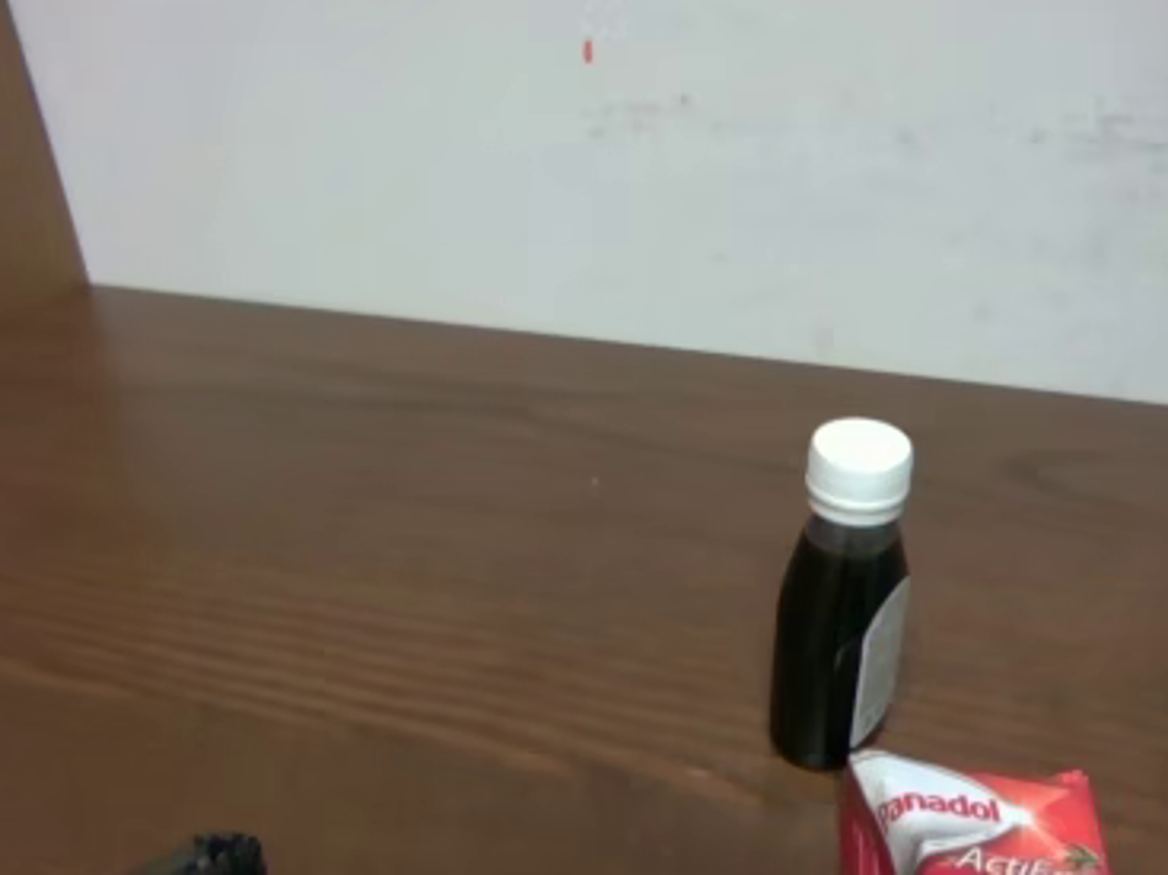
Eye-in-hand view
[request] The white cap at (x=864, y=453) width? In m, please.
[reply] 0.028 m.
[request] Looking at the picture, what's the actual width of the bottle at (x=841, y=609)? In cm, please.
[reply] 3.7 cm.
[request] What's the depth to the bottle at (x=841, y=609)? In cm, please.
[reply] 31.0 cm.
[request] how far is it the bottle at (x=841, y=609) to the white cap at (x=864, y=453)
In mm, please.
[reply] 49 mm.
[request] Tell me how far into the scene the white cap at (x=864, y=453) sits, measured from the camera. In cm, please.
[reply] 29.4 cm.
